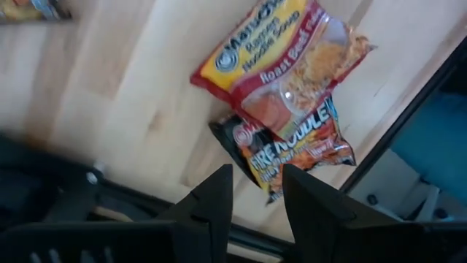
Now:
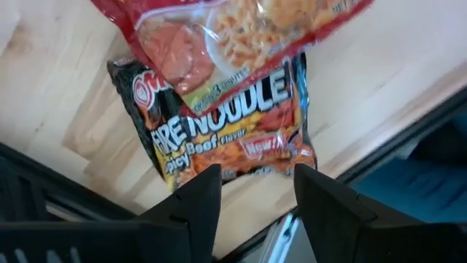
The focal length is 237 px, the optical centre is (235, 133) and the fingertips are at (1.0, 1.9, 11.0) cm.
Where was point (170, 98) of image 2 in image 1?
[263, 135]
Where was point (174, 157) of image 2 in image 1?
[269, 169]
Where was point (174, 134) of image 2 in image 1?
[268, 155]
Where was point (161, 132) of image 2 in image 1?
[259, 156]
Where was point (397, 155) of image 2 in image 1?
[404, 129]
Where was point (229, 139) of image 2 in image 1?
[301, 150]
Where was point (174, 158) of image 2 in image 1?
[269, 170]
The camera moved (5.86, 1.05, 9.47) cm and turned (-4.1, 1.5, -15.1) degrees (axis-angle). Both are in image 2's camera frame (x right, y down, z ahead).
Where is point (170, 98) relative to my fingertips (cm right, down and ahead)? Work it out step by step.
In image 1: (263, 135)
Lens distortion: small
Without the rotation = (263, 135) rotated by (4.1, -1.5, 15.1) degrees = (258, 125)
Shift in x = 258 − 170 = 88 px
Pixels from centre = 258 − 235 = 23 px
Depth = (focal length × move right − pixels from centre × move ahead) ÷ shift = (237 × 5.86 − 23 × 9.47) ÷ 88 = (1388.82 − 217.81) ÷ 88 = 1171.01 ÷ 88 = 13.3 cm
Right of the camera = (x − centre x) × depth ÷ focal length = (170 − 235) × 13.3 ÷ 237 = -3.6 cm
Down from the camera = (y − centre y) × depth ÷ focal length = (98 − 133) × 13.3 ÷ 237 = -2.0 cm
From the fingertips = (right, down, depth) − fingertips = (-3.6, -2.0, 13.3) − (1.0, 1.9, 11.0) = (-4.6, -3.9, 2.3) cm
If I closed now, would that point be between the fingertips? no
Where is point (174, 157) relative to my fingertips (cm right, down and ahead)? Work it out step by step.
In image 1: (269, 169)
Lens distortion: small
Without the rotation = (269, 169) rotated by (4.1, -1.5, 15.1) degrees = (254, 159)
Shift in x = 254 − 174 = 80 px
Pixels from centre = 254 − 235 = 19 px
Depth = (focal length × move right − pixels from centre × move ahead) ÷ shift = (237 × 5.86 − 19 × 9.47) ÷ 80 = (1388.82 − 179.93) ÷ 80 = 1208.89 ÷ 80 = 15.1 cm
Right of the camera = (x − centre x) × depth ÷ focal length = (174 − 235) × 15.1 ÷ 237 = -3.9 cm
Down from the camera = (y − centre y) × depth ÷ focal length = (157 − 133) × 15.1 ÷ 237 = 1.5 cm
From the fingertips = (right, down, depth) − fingertips = (-3.9, 1.5, 15.1) − (1.0, 1.9, 11.0) = (-4.9, -0.4, 4.1) cm
If I closed now, would that point be between the fingertips? no
